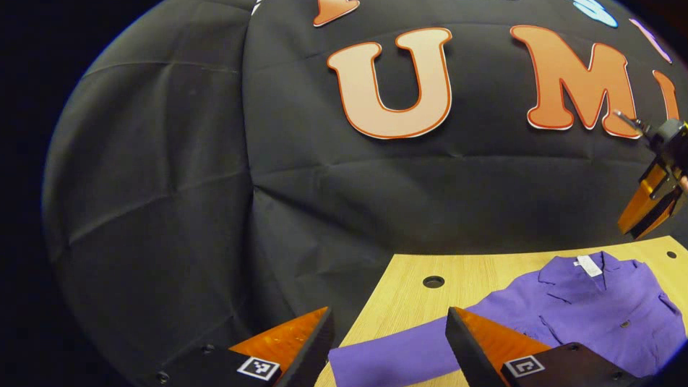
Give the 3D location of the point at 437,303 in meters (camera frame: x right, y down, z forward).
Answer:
(0.185, 0.256, 0.396)

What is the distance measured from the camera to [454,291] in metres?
0.426

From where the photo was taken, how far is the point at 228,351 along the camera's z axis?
71 millimetres

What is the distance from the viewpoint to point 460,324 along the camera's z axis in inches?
3.96

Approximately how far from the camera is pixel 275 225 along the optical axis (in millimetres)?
727

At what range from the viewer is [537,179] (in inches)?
16.77

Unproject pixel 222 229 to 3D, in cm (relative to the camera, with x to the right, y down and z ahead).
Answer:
(-35.0, 10.6, 59.0)

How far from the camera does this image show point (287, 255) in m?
0.732

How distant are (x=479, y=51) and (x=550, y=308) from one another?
672mm

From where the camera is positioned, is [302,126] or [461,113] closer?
[461,113]

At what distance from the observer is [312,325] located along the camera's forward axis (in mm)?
116

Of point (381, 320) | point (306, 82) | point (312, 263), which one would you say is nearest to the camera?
point (381, 320)

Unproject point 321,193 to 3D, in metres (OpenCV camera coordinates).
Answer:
(-0.069, -0.001, 0.692)

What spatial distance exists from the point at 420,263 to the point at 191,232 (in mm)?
622

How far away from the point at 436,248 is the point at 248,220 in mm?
587

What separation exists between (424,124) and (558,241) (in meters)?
0.560

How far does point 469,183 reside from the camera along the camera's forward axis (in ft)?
1.704

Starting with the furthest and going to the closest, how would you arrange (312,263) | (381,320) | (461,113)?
(312,263) → (461,113) → (381,320)

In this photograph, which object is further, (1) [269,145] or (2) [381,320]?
(1) [269,145]

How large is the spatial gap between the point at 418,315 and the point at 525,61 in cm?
68.3

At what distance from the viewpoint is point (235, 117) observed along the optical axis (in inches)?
25.02

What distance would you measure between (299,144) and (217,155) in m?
0.245
